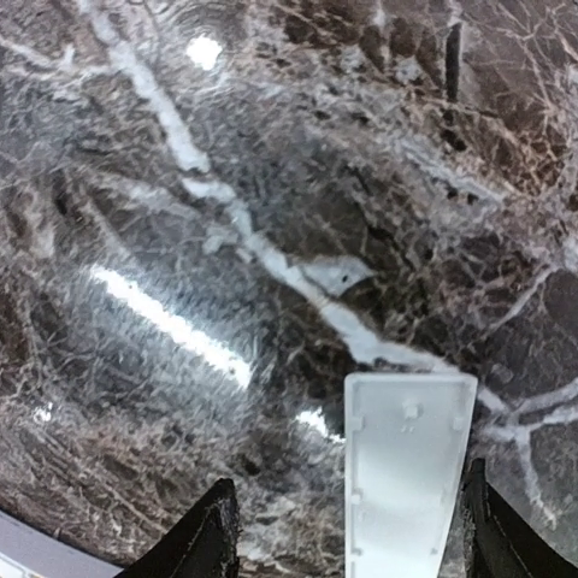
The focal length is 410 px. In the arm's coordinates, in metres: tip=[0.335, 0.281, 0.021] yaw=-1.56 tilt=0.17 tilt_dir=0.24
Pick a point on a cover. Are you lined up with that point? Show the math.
Cover: pixel (407, 470)
Going straight down, the gripper lands at: (350, 484)
Gap right in the image ≈ 0.014 m
Gap up in the image ≈ 0.006 m
Image right, in the arm's axes = (cos(yaw), sin(yaw)) = (cos(-1.56), sin(-1.56)) = (0.011, -1.000)
Image up, in the arm's axes = (-sin(yaw), cos(yaw)) = (1.000, 0.011)
Move = gap right · image right + gap up · image up = 0.014 · (0.011, -1.000) + 0.006 · (1.000, 0.011) = (0.006, -0.014) m
New position = tip + move = (0.335, 0.281) + (0.006, -0.014) = (0.341, 0.267) m
Distance to move = √(0.006² + (-0.014)²) = 0.015 m
Lined up (within 0.02 m)? 0.015 < 0.02, so yes
